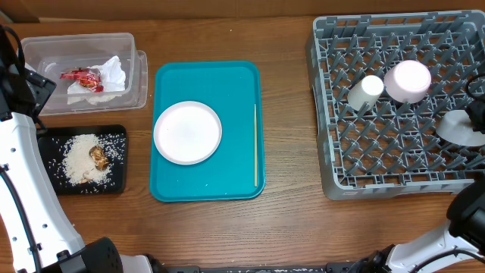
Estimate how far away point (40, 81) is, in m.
0.594
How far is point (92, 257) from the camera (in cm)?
40.1
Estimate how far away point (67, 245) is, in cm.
38.5
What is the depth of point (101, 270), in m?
0.411
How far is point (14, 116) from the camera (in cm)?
39.4
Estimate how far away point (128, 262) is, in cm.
59.3
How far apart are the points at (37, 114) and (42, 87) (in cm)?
4.5
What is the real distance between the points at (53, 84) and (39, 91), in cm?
3.5
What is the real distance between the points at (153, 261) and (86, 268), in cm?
34.4
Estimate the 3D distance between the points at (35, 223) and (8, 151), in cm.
8.6
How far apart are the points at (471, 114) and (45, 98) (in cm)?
84.4
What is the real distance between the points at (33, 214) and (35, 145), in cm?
9.0
